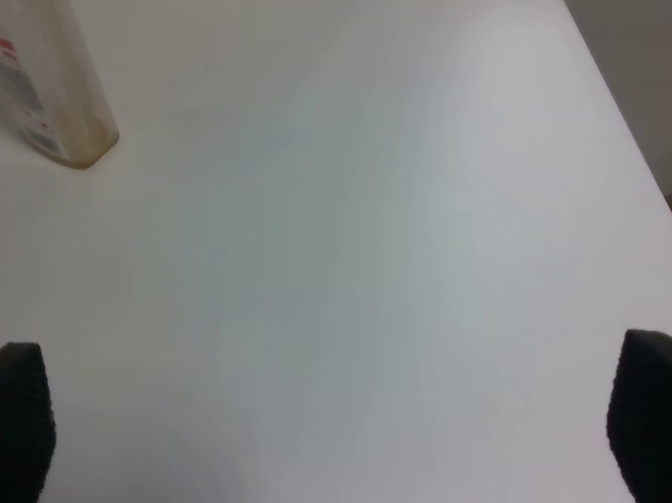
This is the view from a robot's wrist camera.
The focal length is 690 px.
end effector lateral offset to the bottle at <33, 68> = Left 14.7 cm.
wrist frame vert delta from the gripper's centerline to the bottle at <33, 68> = Up 1.5 cm.
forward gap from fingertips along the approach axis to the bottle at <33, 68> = 26.6 cm.
